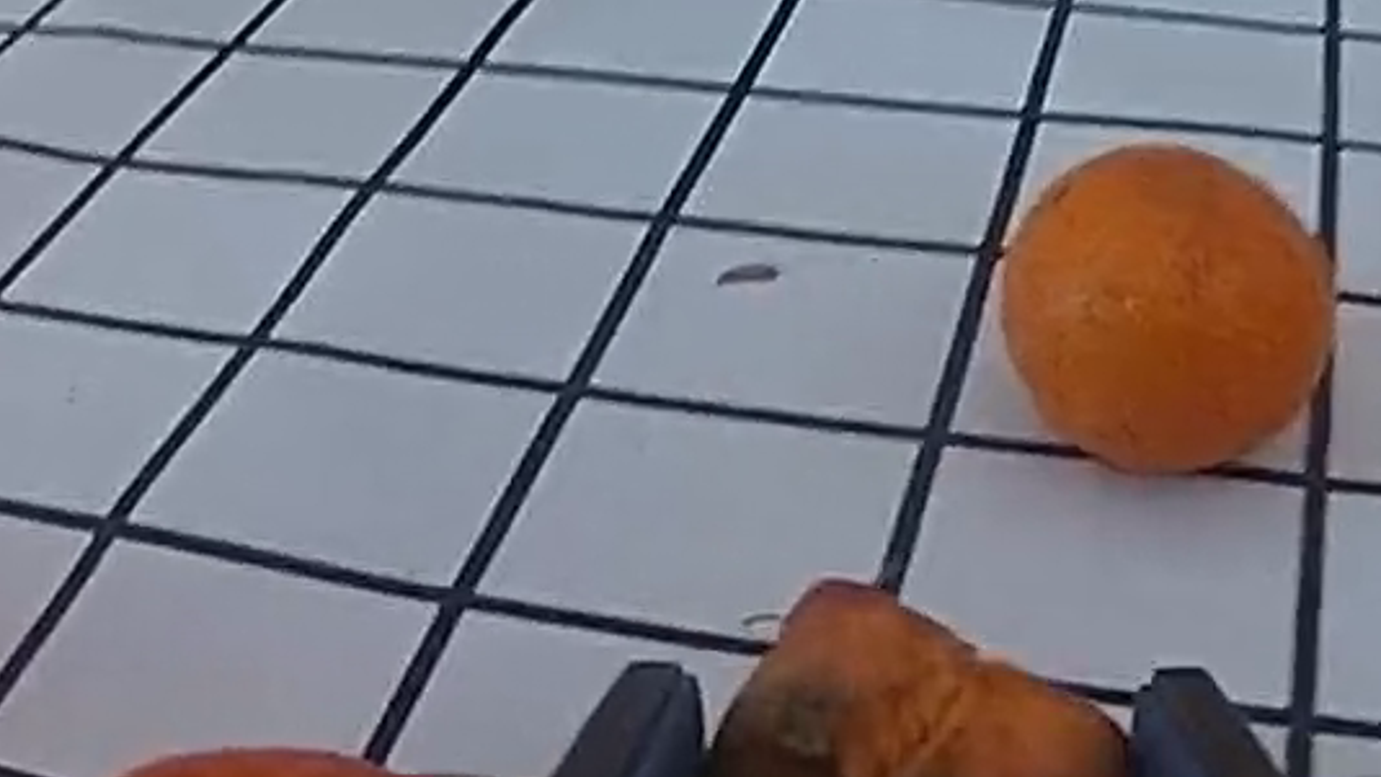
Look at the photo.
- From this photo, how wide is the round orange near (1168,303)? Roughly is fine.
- The width across the round orange near (1168,303) works out to 0.04 meters.
